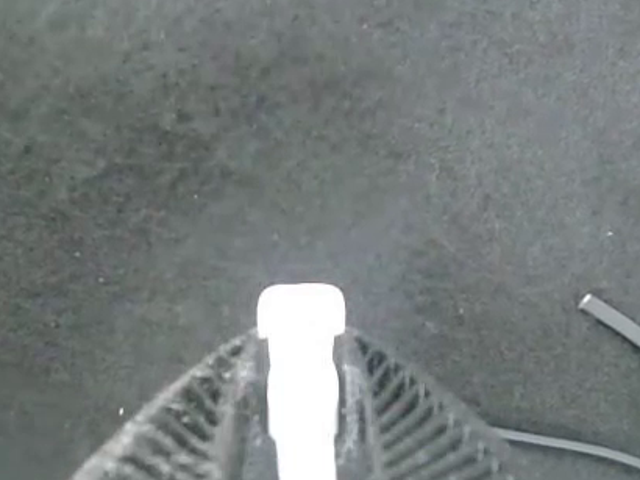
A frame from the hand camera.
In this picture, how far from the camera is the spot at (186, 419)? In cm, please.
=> 10.9 centimetres
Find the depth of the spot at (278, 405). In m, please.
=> 0.127 metres
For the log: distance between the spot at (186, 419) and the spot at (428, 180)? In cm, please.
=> 9.8 centimetres
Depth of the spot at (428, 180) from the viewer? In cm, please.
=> 18.2 centimetres
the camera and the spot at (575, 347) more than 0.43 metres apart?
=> no
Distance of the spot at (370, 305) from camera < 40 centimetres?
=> yes
